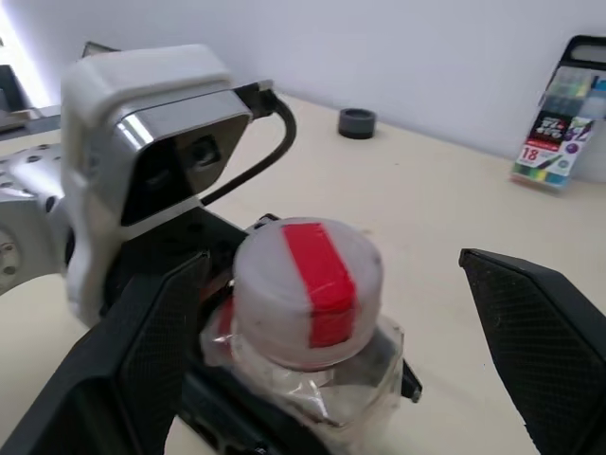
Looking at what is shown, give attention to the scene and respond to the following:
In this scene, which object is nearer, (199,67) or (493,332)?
(493,332)

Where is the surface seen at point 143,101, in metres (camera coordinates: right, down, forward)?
(-0.041, -0.034, 0.099)

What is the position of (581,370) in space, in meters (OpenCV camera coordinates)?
(0.047, 0.024, 0.061)

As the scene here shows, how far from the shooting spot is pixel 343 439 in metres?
0.105

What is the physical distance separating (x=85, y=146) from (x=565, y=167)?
0.554 meters

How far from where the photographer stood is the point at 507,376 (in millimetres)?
82

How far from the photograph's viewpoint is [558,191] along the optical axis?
1.657ft

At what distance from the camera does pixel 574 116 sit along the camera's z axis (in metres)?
0.479

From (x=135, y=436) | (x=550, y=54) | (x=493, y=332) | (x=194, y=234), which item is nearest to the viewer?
(x=135, y=436)

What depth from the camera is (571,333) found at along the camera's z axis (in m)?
0.064

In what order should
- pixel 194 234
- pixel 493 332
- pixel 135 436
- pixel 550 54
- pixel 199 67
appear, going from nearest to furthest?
pixel 135 436
pixel 493 332
pixel 199 67
pixel 194 234
pixel 550 54

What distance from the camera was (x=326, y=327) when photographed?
0.086 meters

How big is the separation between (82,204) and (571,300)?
0.427 ft

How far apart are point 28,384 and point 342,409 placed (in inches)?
9.08

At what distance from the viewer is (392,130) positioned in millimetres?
673

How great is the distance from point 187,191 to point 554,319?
120 millimetres

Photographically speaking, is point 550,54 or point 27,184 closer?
point 27,184

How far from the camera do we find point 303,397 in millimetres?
98

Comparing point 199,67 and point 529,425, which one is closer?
point 529,425

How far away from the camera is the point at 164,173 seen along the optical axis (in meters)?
0.115

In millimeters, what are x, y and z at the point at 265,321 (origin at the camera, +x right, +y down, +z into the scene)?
(-8, 22, 88)

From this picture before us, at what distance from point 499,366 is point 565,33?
60.1 cm
